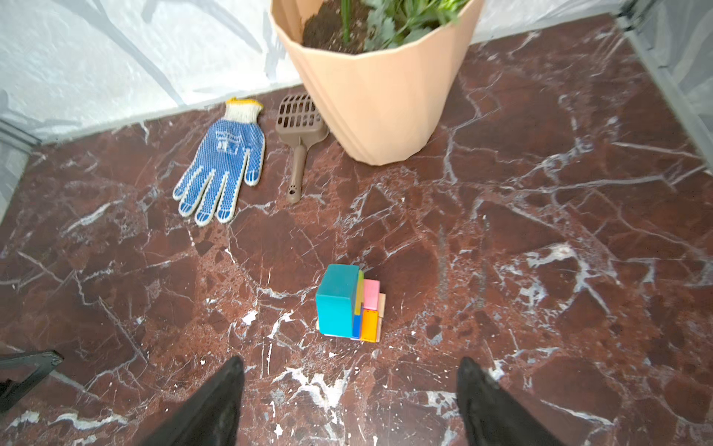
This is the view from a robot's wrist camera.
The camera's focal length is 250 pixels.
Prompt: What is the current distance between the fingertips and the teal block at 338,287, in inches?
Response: 4.7 inches

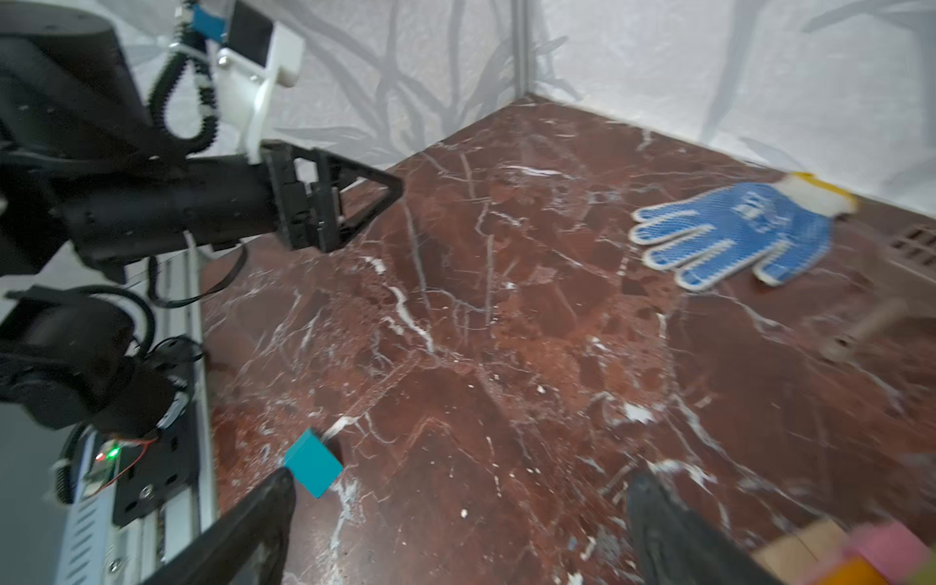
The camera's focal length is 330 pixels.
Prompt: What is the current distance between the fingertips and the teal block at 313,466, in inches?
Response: 9.4 inches

